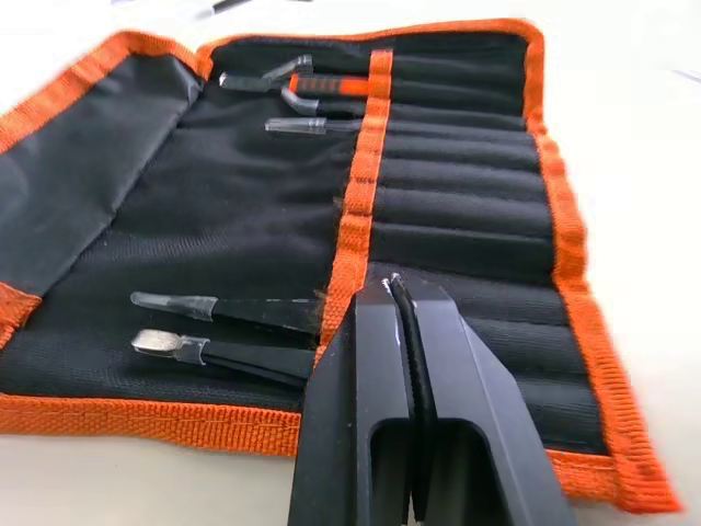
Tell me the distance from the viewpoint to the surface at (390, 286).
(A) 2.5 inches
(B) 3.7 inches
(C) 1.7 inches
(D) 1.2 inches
(B) 3.7 inches
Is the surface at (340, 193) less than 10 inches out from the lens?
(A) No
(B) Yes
(B) Yes
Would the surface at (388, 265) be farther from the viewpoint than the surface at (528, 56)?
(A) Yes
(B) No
(B) No
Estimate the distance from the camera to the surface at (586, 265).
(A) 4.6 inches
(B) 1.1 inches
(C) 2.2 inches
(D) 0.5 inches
(A) 4.6 inches
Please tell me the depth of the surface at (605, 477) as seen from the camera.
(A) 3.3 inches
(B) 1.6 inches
(A) 3.3 inches
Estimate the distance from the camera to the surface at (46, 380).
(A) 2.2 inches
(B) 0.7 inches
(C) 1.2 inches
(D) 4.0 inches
(D) 4.0 inches
